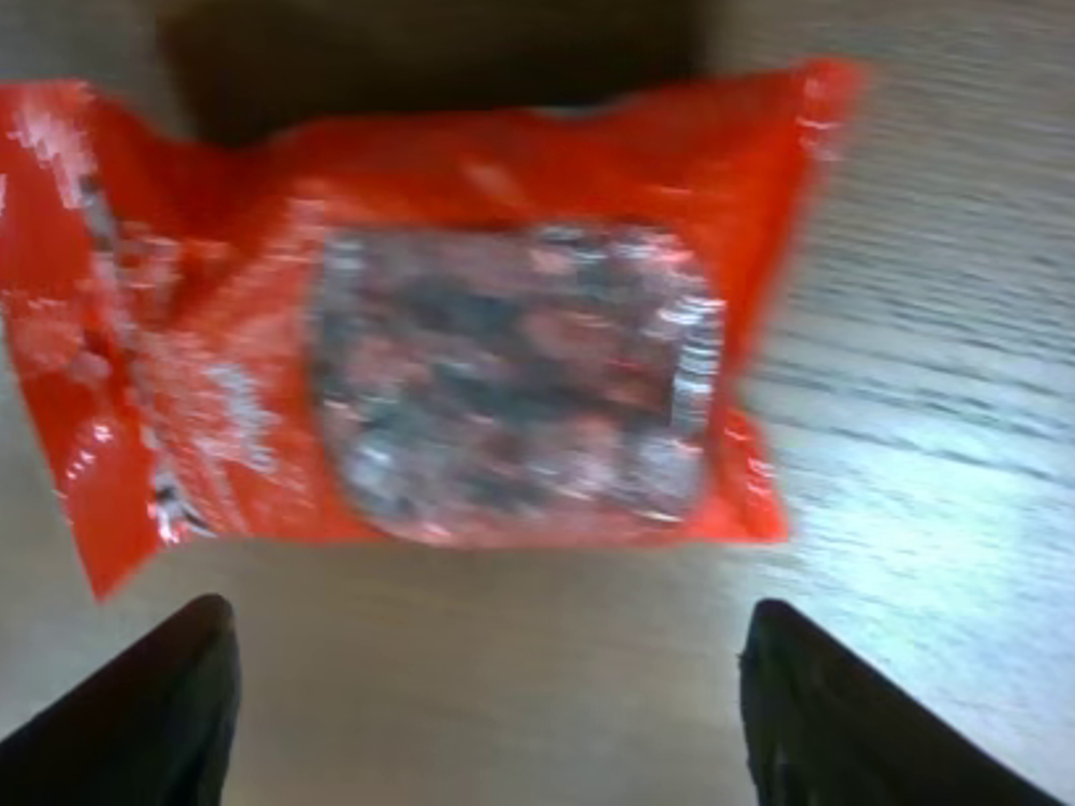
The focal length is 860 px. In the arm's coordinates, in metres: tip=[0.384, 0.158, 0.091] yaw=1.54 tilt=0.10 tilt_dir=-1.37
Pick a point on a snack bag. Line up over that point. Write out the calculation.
Snack bag: pixel (383, 327)
Spot straight below the gripper: (516, 413)
Gap right in the picture: about -0.021 m
Gap up in the picture: about 0.013 m
Picture right, in the arm's axes = (cos(yaw), sin(yaw)) = (cos(1.54), sin(1.54)) = (0.031, 1.000)
Picture up, in the arm's axes = (-sin(yaw), cos(yaw)) = (-1.000, 0.031)
Move = gap right * picture right + gap up * picture up = -0.021 * (0.031, 1.000) + 0.013 * (-1.000, 0.031) = (-0.014, -0.021) m
New position = tip + move = (0.384, 0.158) + (-0.014, -0.021) = (0.370, 0.137) m
Length of the move = sqrt((-0.014)^2 + (-0.021)^2) = 0.025 m
Lined up before moving (within 0.02 m)? 0.025 >= 0.02, so no
